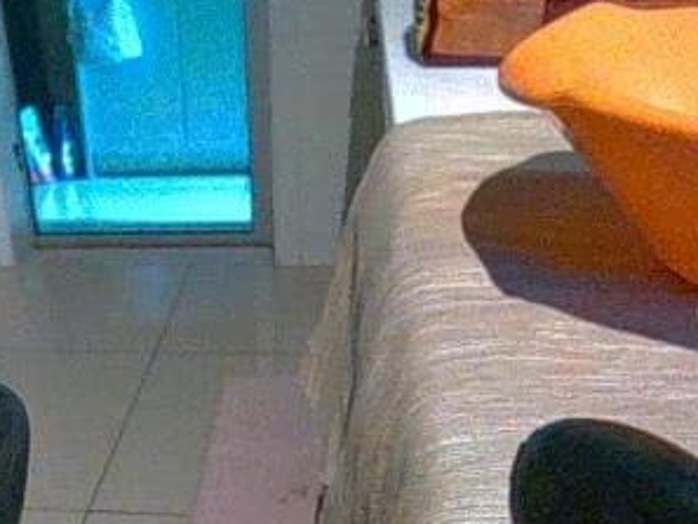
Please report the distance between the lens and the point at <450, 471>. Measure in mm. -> I'd estimate 198 millimetres.
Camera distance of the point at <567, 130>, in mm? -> The camera is 255 millimetres from the point at <567, 130>.
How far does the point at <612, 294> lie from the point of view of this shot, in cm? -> Approximately 28 centimetres.
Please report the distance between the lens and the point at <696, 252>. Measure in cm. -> About 26 centimetres.
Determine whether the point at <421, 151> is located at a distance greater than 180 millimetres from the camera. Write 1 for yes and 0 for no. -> 1
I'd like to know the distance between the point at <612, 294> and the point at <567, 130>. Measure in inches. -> Best guess: 2 inches.
